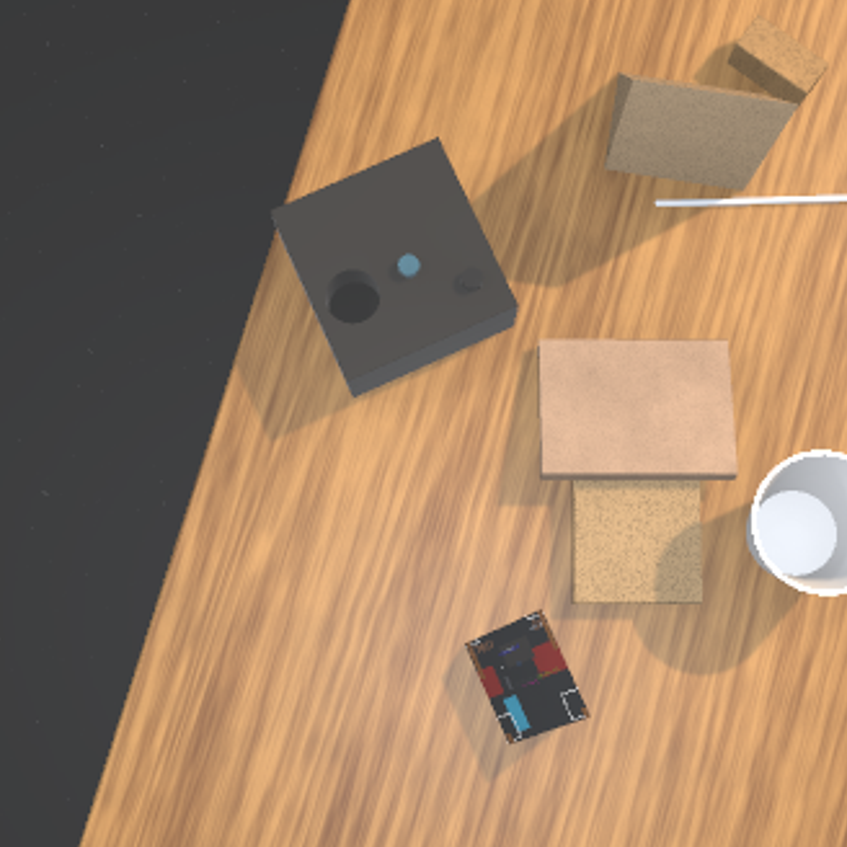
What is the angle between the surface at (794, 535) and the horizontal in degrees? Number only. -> 0
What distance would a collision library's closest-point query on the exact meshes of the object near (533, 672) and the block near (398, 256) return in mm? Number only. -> 187
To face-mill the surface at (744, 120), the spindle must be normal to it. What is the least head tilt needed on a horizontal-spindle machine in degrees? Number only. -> 0
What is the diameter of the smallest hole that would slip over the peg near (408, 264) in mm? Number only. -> 14
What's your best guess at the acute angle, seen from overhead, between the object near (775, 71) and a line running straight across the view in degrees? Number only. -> 38
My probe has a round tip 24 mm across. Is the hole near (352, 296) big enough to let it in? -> yes
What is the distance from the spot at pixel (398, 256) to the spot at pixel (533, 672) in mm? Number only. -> 288
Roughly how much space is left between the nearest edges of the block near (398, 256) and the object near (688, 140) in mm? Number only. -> 107
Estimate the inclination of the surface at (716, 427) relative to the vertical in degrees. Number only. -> 77
